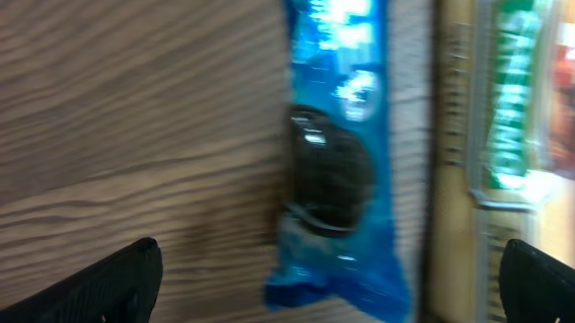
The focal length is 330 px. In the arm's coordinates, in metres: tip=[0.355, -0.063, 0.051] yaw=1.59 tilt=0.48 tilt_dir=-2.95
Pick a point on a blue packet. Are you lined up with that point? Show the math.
Blue packet: pixel (339, 261)
Spot straight below the gripper: (328, 238)
Gap right in the image ≈ 0.004 m
Gap up in the image ≈ -0.009 m
Image right, in the arm's axes = (cos(yaw), sin(yaw)) = (cos(1.59), sin(1.59)) = (-0.019, 1.000)
Image up, in the arm's axes = (-sin(yaw), cos(yaw)) = (-1.000, -0.019)
Move = gap right · image right + gap up · image up = 0.004 · (-0.019, 1.000) + (-0.009) · (-1.000, -0.019) = (0.009, 0.004) m
Goal = tip + move = (0.355, -0.063) + (0.009, 0.004) = (0.364, -0.059) m
Distance to move = √(0.009² + 0.004²) = 0.010 m
Lined up (within 0.02 m)? 0.010 < 0.02, so yes
